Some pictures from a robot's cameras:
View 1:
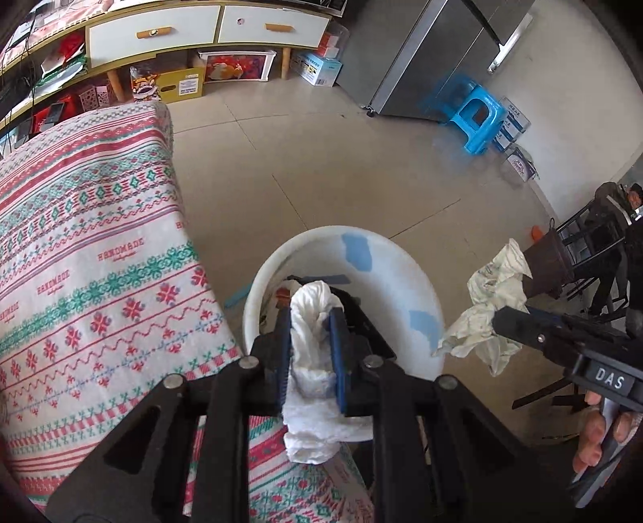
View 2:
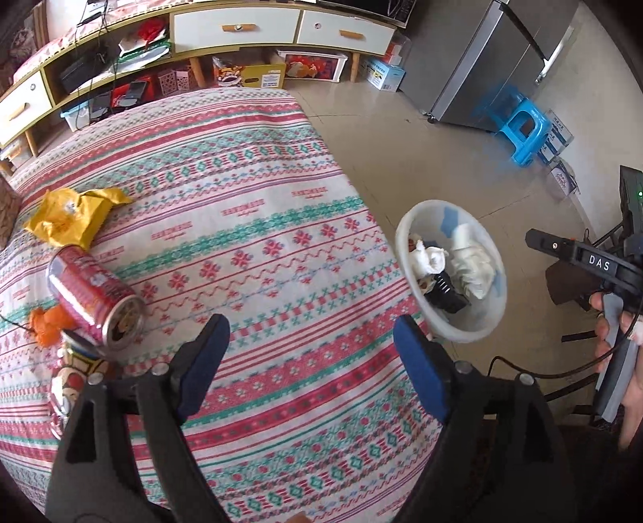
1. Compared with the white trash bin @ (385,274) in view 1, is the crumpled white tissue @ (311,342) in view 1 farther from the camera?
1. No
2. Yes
1
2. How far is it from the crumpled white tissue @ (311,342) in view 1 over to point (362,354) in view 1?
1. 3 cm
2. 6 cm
1
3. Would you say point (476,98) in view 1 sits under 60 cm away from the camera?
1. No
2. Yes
1
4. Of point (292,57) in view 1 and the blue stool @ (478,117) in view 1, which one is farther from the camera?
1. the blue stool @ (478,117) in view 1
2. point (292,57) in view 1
1
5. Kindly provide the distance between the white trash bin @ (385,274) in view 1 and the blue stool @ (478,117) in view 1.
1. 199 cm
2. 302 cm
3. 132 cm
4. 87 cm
1
